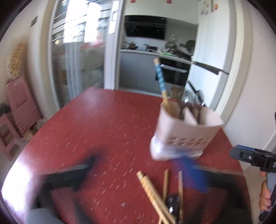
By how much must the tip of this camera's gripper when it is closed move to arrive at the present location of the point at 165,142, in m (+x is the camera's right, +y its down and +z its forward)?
(0.055, 0.018, 0.085)

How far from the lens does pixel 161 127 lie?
21.4cm

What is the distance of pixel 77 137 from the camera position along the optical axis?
27.4cm

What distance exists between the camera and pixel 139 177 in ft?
0.675

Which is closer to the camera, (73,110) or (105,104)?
(73,110)

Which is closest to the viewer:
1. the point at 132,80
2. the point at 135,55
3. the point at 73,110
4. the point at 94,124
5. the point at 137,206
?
the point at 137,206

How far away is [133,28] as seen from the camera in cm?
164.6

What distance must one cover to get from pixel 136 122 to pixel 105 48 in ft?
1.423

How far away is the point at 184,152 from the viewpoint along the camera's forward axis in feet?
0.769

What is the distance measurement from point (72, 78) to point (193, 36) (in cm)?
228.5

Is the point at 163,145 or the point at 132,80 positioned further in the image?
the point at 132,80

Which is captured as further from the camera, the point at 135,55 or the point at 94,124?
the point at 135,55

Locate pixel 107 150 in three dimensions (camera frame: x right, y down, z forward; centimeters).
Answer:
(-8.2, 8.5, 25.5)

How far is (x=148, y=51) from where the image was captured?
171.5cm

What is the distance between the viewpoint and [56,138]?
25.1cm

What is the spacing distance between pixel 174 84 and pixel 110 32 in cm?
159.0

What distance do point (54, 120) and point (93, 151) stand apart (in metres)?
0.227

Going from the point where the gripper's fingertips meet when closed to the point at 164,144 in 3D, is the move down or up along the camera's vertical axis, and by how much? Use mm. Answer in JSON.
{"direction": "down", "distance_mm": 24}

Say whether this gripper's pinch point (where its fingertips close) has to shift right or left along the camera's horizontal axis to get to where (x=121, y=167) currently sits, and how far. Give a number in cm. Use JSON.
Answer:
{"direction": "left", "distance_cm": 4.0}

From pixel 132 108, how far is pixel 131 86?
1649mm

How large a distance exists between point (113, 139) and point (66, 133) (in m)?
0.158

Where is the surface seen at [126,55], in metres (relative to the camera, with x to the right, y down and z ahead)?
(-0.223, -1.118, 1.655)

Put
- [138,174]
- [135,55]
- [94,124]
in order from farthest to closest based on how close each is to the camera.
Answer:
1. [135,55]
2. [94,124]
3. [138,174]

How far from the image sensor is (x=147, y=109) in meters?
0.444

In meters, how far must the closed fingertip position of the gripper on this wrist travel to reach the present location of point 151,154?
0.149

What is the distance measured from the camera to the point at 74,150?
9.28 inches

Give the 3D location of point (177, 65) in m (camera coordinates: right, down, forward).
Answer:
(0.645, -0.887, 1.573)
